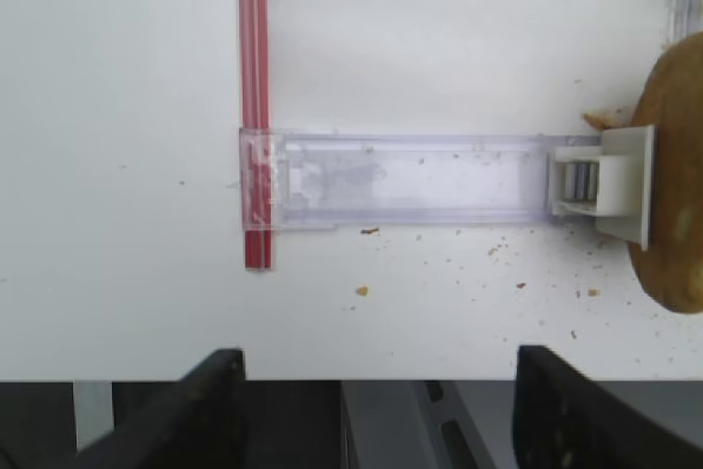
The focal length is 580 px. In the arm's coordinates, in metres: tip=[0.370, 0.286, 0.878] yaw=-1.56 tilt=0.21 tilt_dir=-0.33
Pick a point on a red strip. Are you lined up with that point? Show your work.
Red strip: at (254, 130)
Going straight down, the gripper lands at: (357, 273)
Error right in the picture ≈ -0.039 m
Error up in the picture ≈ 0.057 m
Picture right, in the arm's axes = (cos(yaw), sin(yaw)) = (cos(-1.56), sin(-1.56)) = (0.011, -1.000)
Picture up, in the arm's axes = (-sin(yaw), cos(yaw)) = (1.000, 0.011)
Move = error right × picture right + error up × picture up = -0.039 × (0.011, -1.000) + 0.057 × (1.000, 0.011) = (0.057, 0.040) m
New position = tip + move = (0.370, 0.286) + (0.057, 0.040) = (0.427, 0.326) m
Distance to move = √(0.057² + 0.040²) = 0.070 m
Lined up (within 0.02 m)? 0.070 ≥ 0.02, so no
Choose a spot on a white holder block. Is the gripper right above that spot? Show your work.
White holder block: at (612, 182)
Going straight down, the gripper lands at: (357, 273)
Error right in the picture ≈ 0.081 m
Error up in the picture ≈ 0.038 m
Picture right, in the arm's axes = (cos(yaw), sin(yaw)) = (cos(-1.56), sin(-1.56)) = (0.011, -1.000)
Picture up, in the arm's axes = (-sin(yaw), cos(yaw)) = (1.000, 0.011)
Move = error right × picture right + error up × picture up = 0.081 × (0.011, -1.000) + 0.038 × (1.000, 0.011) = (0.039, -0.081) m
New position = tip + move = (0.370, 0.286) + (0.039, -0.081) = (0.409, 0.205) m
Distance to move = √(0.039² + (-0.081)²) = 0.090 m
Lined up (within 0.02 m)? 0.090 ≥ 0.02, so no
